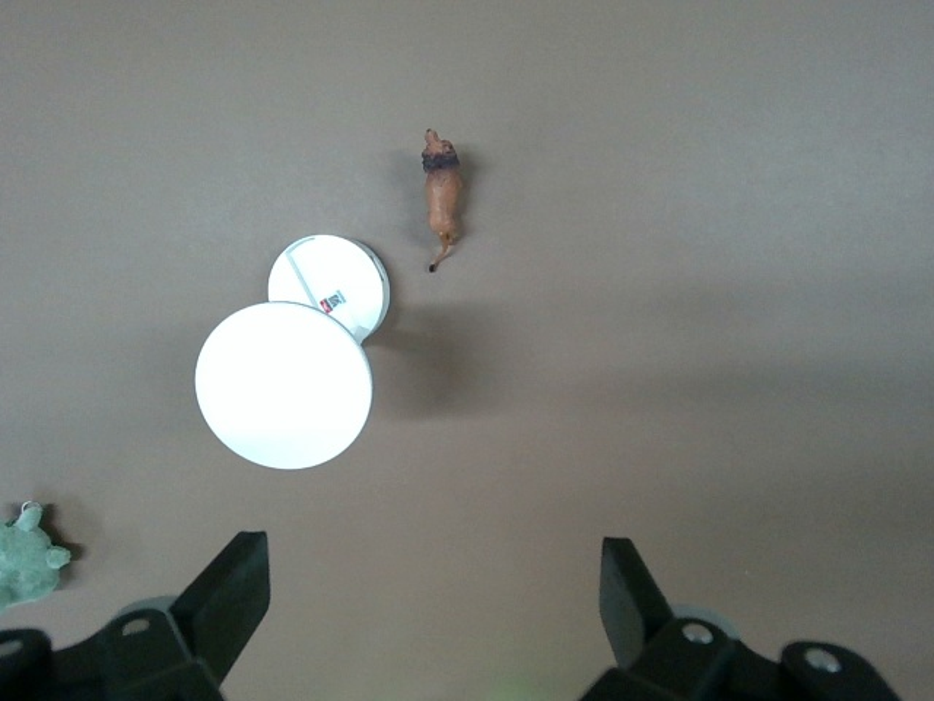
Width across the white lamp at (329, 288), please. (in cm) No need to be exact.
10
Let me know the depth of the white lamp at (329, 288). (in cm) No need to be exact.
57
